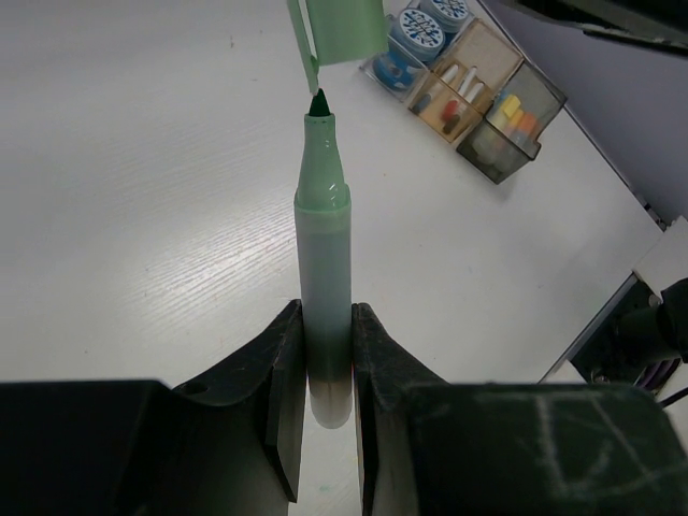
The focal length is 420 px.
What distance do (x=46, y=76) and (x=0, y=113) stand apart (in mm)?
54

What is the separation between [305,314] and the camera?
116 mm

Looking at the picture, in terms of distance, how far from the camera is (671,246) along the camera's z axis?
630 millimetres

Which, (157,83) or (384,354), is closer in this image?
(384,354)

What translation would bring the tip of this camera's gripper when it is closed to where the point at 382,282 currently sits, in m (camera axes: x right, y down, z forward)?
(0.041, 0.002, 0.276)

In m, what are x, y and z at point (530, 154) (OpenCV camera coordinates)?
(0.215, -0.129, 0.490)

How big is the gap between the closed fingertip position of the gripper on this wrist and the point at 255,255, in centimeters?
25.1

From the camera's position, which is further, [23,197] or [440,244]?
[440,244]

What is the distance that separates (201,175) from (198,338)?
154 mm

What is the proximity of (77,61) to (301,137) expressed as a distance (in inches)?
8.68

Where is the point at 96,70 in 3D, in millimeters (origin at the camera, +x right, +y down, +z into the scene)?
(-239, -184, 396)

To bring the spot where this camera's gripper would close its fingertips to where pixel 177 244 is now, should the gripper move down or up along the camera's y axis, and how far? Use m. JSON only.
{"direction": "up", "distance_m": 0.033}

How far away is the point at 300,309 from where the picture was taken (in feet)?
0.424

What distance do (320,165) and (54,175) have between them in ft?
1.151

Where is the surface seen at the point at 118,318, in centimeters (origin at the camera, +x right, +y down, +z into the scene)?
(-17.8, 4.3, 32.6)

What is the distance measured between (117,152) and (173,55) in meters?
0.133

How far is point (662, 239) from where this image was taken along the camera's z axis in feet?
2.067

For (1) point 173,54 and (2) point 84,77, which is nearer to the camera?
(2) point 84,77

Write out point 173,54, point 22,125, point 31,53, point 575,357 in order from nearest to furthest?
1. point 22,125
2. point 31,53
3. point 173,54
4. point 575,357

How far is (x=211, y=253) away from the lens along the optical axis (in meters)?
0.372

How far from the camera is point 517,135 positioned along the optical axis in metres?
0.519

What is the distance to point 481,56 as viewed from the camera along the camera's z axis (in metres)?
0.584

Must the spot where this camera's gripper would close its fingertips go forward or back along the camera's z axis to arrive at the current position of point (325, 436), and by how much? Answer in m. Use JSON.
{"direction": "back", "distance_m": 0.100}

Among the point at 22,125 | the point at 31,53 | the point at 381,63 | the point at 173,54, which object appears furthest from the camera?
the point at 381,63

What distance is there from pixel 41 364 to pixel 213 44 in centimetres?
35.9

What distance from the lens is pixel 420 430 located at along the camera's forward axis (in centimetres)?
3.2

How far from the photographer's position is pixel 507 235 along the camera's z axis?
1.692 feet
